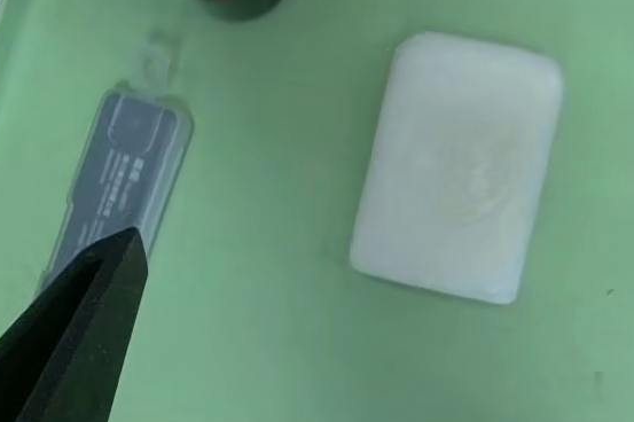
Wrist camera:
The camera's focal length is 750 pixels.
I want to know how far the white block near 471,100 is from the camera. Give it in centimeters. 25 cm
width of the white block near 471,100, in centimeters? 6 cm
